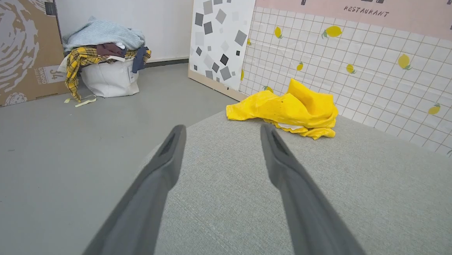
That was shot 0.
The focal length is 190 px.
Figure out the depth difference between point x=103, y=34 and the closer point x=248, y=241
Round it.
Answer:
About 76 centimetres.
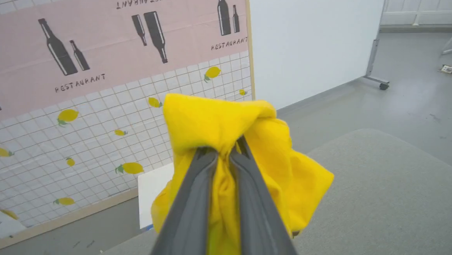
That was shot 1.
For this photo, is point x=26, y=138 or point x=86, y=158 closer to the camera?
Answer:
Point x=26, y=138.
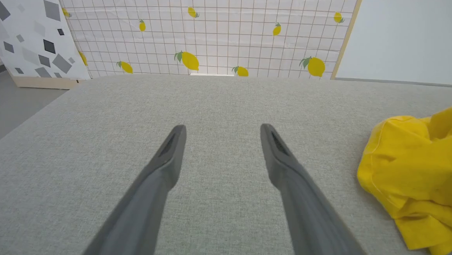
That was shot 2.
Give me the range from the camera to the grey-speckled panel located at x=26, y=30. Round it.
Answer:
About 82 centimetres.
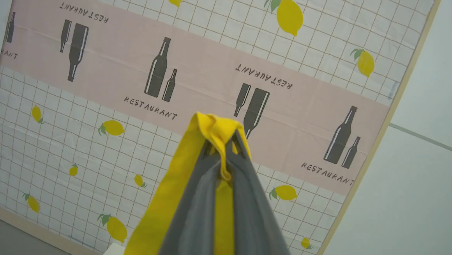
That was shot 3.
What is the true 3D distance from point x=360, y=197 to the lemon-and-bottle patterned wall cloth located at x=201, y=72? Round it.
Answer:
About 81 centimetres.
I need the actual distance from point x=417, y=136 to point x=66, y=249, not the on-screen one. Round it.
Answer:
About 145 centimetres.
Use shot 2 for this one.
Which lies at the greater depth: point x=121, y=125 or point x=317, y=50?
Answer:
Point x=317, y=50.
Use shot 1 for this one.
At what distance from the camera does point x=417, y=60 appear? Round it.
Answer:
About 191 centimetres.
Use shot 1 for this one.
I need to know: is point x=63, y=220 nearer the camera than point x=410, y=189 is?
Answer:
No.
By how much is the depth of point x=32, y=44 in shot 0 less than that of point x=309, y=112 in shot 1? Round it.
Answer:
59 centimetres.
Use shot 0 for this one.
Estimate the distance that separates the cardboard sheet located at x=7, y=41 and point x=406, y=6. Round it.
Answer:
About 181 centimetres.
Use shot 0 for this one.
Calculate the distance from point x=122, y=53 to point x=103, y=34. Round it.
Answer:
About 14 centimetres.
